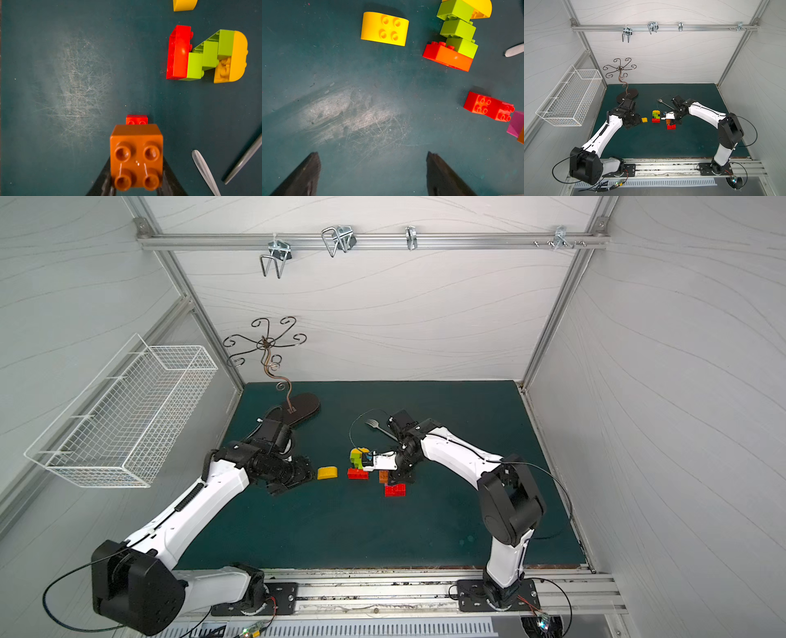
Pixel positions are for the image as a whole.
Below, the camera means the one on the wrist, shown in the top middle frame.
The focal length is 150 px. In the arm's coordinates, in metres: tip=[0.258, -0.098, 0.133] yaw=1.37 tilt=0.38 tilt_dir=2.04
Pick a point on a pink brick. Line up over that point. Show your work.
Pink brick: pixel (517, 122)
Where the gripper would land: (348, 95)
Gap right in the picture ≈ 0.226 m
Gap up in the picture ≈ -0.037 m
Picture right, in the arm's axes = (cos(yaw), sin(yaw)) = (cos(1.37), sin(1.37)) = (0.199, 0.980)
Picture up, in the arm's axes = (-sin(yaw), cos(yaw)) = (-0.980, 0.199)
Move = gap right × picture right + gap up × picture up = 0.226 × (0.199, 0.980) + (-0.037) × (-0.980, 0.199) = (0.081, 0.214) m
New position = tip + move = (0.258, -0.098) + (0.081, 0.214) = (0.339, 0.116) m
Distance to move = √(0.081² + 0.214²) = 0.229 m
Already lined up (within 0.02 m)? 0.229 ≥ 0.02, so no
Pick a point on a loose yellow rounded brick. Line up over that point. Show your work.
Loose yellow rounded brick: pixel (384, 28)
Where the gripper would land: (348, 95)
Gap right in the picture ≈ 0.045 m
Gap up in the picture ≈ 0.084 m
Picture right, in the arm's axes = (cos(yaw), sin(yaw)) = (cos(1.37), sin(1.37)) = (0.199, 0.980)
Picture up, in the arm's axes = (-sin(yaw), cos(yaw)) = (-0.980, 0.199)
Move = gap right × picture right + gap up × picture up = 0.045 × (0.199, 0.980) + 0.084 × (-0.980, 0.199) = (-0.073, 0.061) m
New position = tip + move = (0.258, -0.098) + (-0.073, 0.061) = (0.185, -0.037) m
Distance to move = √((-0.073)² + 0.061²) = 0.095 m
Already lined up (within 0.02 m)? 0.095 ≥ 0.02, so no
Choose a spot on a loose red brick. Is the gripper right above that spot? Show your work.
Loose red brick: pixel (489, 109)
Where the gripper would land: (348, 95)
Gap right in the picture ≈ 0.246 m
Gap up in the picture ≈ -0.044 m
Picture right, in the arm's axes = (cos(yaw), sin(yaw)) = (cos(1.37), sin(1.37)) = (0.199, 0.980)
Picture up, in the arm's axes = (-sin(yaw), cos(yaw)) = (-0.980, 0.199)
Move = gap right × picture right + gap up × picture up = 0.246 × (0.199, 0.980) + (-0.044) × (-0.980, 0.199) = (0.092, 0.232) m
New position = tip + move = (0.258, -0.098) + (0.092, 0.232) = (0.350, 0.134) m
Distance to move = √(0.092² + 0.232²) = 0.250 m
Lined up (within 0.02 m)? 0.250 ≥ 0.02, so no
